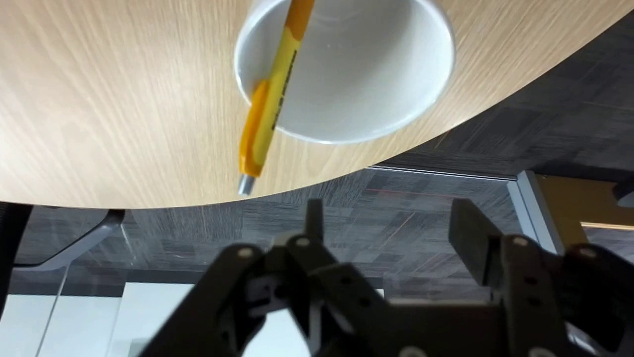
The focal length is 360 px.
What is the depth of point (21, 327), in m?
3.03
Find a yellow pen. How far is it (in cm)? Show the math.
Location: (280, 84)
Edge pixels: (255, 90), (283, 99)
Apparent size = √((283 − 255)² + (99 − 90)²) = 29 px
True size ≈ 1.3 cm
Depth = focal length × true size ÷ apparent size = 360 × 1.3 ÷ 29 = 16.1 cm
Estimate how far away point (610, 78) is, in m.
1.22
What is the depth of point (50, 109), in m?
0.30
